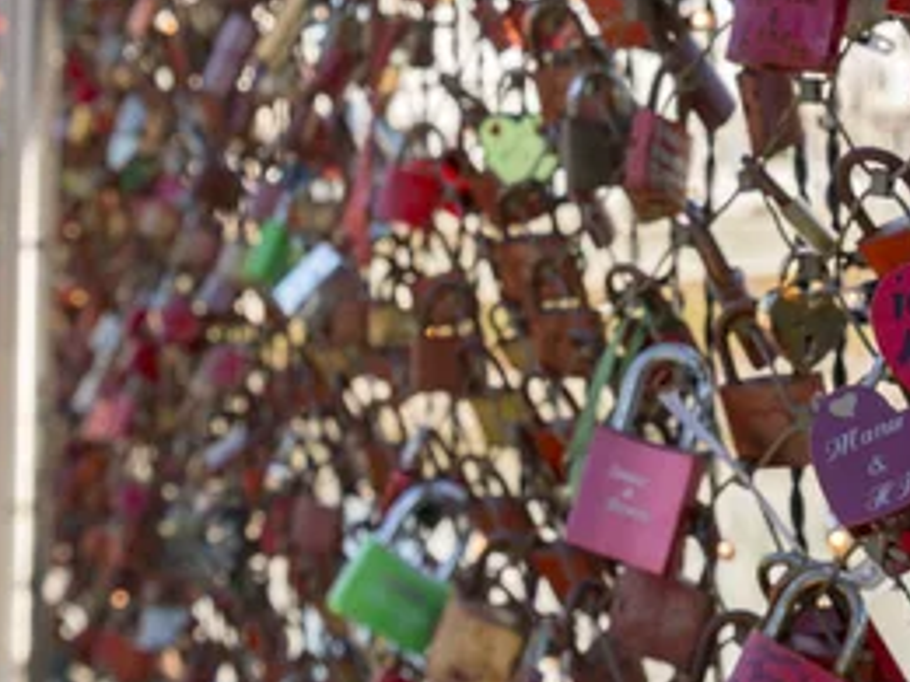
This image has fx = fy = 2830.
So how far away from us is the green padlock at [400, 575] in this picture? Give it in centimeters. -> about 101.1 centimeters
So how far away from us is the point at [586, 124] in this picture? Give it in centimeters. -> about 90.3 centimeters
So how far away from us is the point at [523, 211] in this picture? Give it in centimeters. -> about 98.4 centimeters
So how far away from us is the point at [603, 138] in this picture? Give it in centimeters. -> about 90.3 centimeters
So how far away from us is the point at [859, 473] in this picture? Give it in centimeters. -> about 68.3 centimeters
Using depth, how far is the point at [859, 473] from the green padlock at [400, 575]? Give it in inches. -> about 14.2 inches
